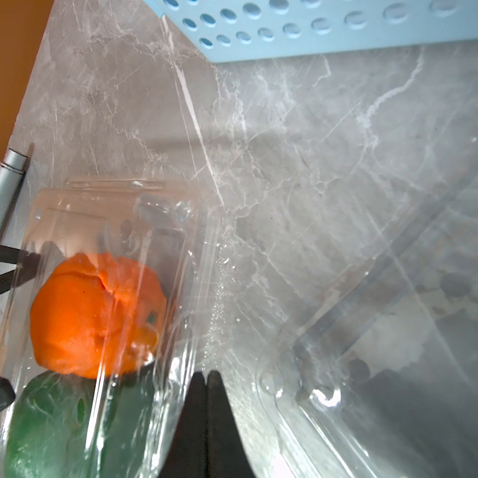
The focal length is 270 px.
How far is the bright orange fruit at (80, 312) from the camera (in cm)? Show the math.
Physical size: about 8.0 cm
Edges: (32, 304), (163, 326)
Apparent size = sqrt((163 - 32)^2 + (326 - 304)^2) = 133 px
Depth = focal length * physical size / apparent size = 270 * 8.0 / 133 = 16.2 cm
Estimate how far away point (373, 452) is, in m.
0.103
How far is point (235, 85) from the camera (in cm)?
18.0
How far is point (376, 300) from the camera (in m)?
0.111
